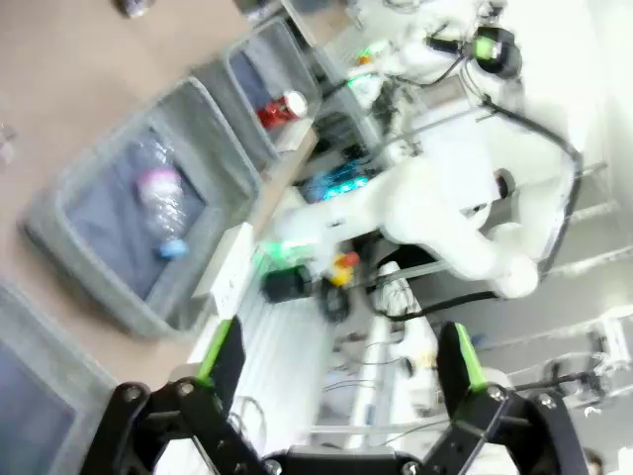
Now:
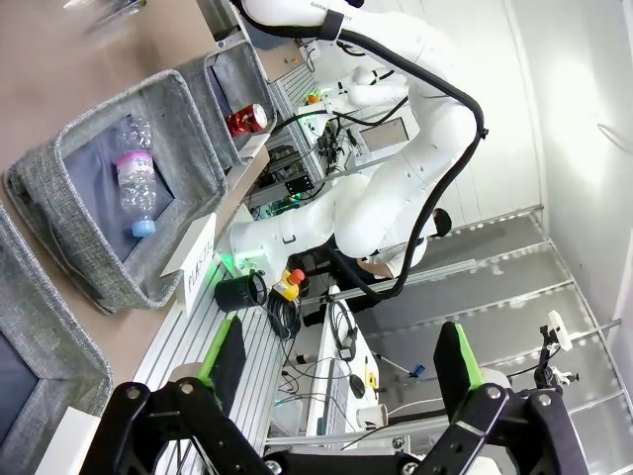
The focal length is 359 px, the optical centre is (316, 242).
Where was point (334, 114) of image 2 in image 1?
[386, 76]
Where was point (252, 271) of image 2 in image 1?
[298, 261]
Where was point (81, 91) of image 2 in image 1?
[92, 110]
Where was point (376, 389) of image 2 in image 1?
[431, 367]
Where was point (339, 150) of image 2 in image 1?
[395, 111]
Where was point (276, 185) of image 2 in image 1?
[331, 152]
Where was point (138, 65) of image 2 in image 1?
[157, 67]
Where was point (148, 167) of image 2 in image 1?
[171, 185]
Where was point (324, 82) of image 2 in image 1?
[375, 41]
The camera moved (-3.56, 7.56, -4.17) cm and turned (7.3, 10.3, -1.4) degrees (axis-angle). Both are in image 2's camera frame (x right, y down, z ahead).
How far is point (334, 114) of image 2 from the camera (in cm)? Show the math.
In image 1: (386, 76)
Lens distortion: too large to triangulate
Depth ≈ 189.4 cm
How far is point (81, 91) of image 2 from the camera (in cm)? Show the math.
In image 1: (92, 110)
Lens distortion: too large to triangulate
Depth ≈ 40.2 cm
